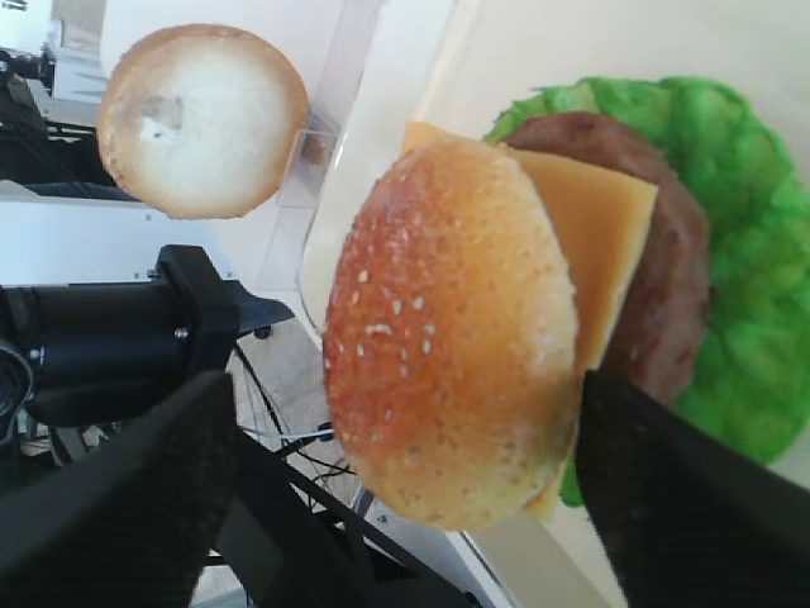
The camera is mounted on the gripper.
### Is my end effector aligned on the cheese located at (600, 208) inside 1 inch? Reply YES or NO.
NO

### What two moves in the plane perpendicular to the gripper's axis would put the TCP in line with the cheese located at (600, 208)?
Right 1.7 inches / up 1.3 inches

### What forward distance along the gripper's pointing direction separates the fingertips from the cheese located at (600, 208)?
Around 1.1 inches

